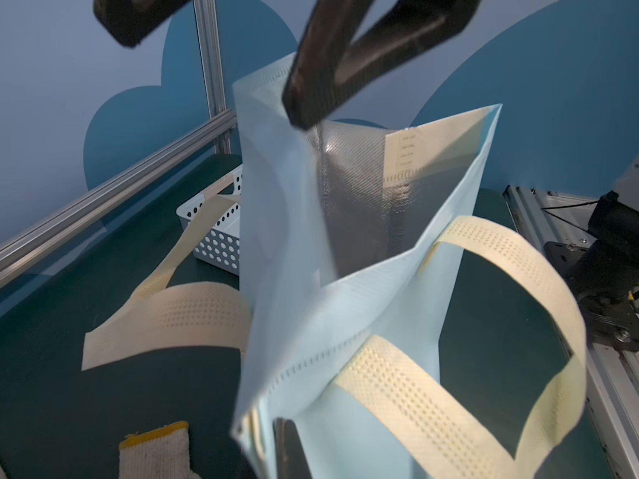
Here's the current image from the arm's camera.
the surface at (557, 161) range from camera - 66.8 centimeters
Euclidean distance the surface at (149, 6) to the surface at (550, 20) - 69.0 centimeters
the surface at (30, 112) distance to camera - 34.5 centimeters
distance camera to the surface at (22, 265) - 32.2 centimeters
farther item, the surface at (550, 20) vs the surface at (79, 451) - The surface at (550, 20)
